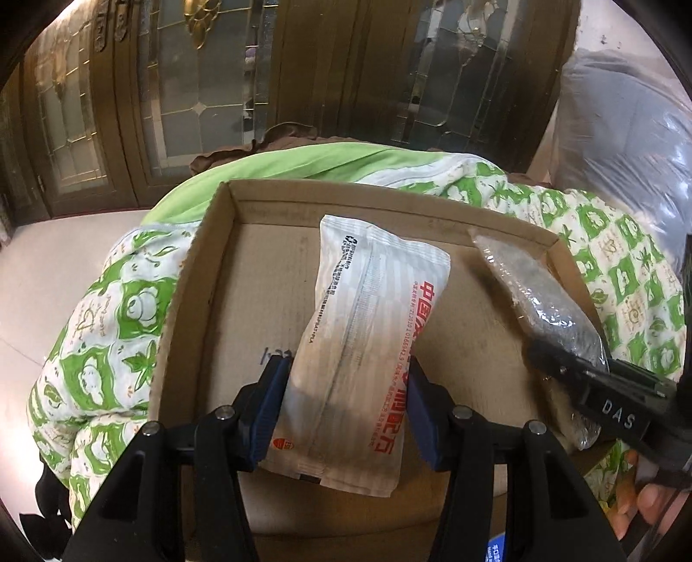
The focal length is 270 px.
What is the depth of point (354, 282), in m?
0.111
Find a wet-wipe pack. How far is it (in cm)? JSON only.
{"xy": [378, 289], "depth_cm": 11.1}
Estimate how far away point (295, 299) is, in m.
0.153
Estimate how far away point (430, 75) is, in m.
0.594
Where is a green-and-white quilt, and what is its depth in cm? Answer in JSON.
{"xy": [119, 328], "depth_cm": 11.2}
